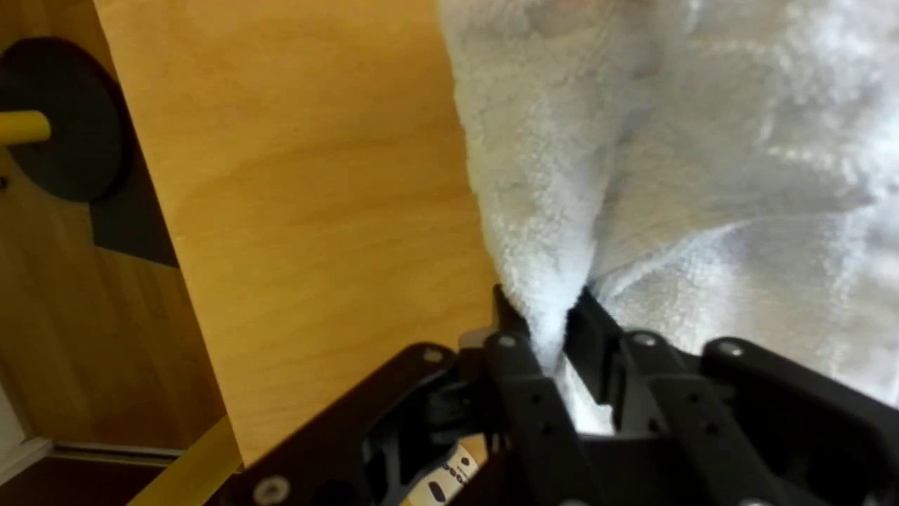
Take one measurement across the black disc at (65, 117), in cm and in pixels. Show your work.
Real size ≈ 40.4 cm
Edge pixels: (47, 37), (84, 201)
Size in the image = √((84 - 47)² + (201 - 37)²) = 168 px
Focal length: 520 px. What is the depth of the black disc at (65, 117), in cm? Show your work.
Distance from the camera = focal length · real size / size in the image = 520 · 40.4 / 168 = 125.0 cm
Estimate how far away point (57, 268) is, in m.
1.62
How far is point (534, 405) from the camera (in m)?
0.10
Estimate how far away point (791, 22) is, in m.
0.13
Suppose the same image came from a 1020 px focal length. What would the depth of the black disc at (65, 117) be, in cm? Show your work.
Distance from the camera = focal length · real size / size in the image = 1020 · 40.4 / 168 = 245.3 cm
